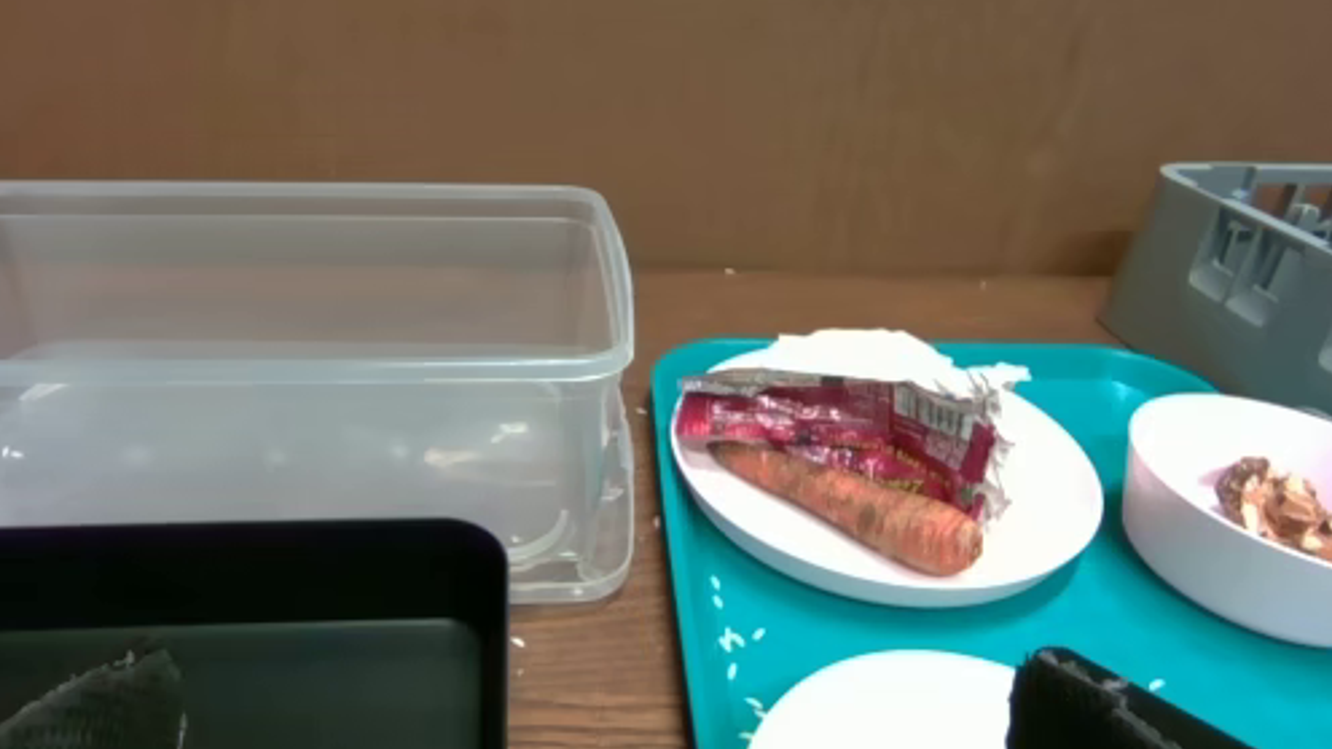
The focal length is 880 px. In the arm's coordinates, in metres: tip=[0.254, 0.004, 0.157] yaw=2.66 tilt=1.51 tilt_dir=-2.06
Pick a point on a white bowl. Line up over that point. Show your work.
White bowl: pixel (1314, 602)
Where the gripper would land: below the picture
Error right in the picture ≈ 0.262 m
Error up in the picture ≈ 0.163 m
Picture right, in the arm's axes = (cos(yaw), sin(yaw)) = (cos(2.66), sin(2.66)) = (-0.886, 0.463)
Picture up, in the arm's axes = (-sin(yaw), cos(yaw)) = (-0.463, -0.886)
Move = error right × picture right + error up × picture up = 0.262 × (-0.886, 0.463) + 0.163 × (-0.463, -0.886) = (-0.308, -0.023) m
Goal = tip + move = (0.254, 0.004) + (-0.308, -0.023) = (-0.054, -0.019) m
Length of the move = √((-0.308)² + (-0.023)²) = 0.309 m
Lined up before moving (within 0.02 m)? 0.309 ≥ 0.02, so no
